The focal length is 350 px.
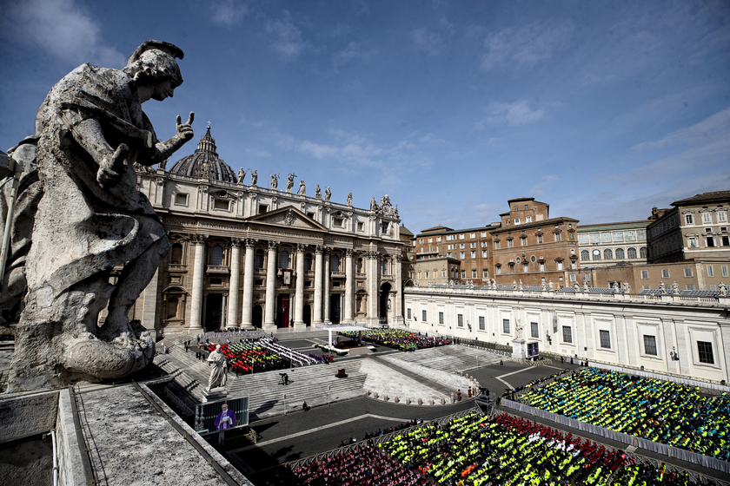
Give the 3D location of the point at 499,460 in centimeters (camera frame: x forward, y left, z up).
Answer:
(1329, -515, -836)

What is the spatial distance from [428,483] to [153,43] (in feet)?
47.6

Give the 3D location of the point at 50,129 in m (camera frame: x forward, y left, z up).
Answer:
(6.11, 5.54, 2.00)

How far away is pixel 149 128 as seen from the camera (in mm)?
7863

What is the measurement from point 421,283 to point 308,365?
41882 mm

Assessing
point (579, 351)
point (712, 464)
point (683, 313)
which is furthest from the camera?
point (579, 351)

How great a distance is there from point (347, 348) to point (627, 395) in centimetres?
2207

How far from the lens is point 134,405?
215 inches

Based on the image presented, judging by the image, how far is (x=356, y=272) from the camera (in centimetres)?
5291

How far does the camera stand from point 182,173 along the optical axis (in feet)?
205

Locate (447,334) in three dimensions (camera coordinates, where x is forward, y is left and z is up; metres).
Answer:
(45.31, -10.75, -12.00)

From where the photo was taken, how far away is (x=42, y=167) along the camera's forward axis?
6289 millimetres

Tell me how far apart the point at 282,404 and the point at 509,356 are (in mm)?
22913

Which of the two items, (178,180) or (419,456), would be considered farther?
(178,180)

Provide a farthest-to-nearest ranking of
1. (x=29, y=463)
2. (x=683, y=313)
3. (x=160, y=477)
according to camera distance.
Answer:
(x=683, y=313) → (x=29, y=463) → (x=160, y=477)

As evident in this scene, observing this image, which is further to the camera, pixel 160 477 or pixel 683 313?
pixel 683 313

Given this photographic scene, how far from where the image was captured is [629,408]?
18.9 m

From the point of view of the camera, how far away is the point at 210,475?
3.79 meters

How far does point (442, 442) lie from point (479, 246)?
54919mm

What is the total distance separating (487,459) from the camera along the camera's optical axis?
1330 centimetres

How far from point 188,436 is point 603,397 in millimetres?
23795

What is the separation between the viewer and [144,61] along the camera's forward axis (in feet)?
23.4

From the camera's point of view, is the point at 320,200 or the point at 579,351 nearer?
the point at 579,351
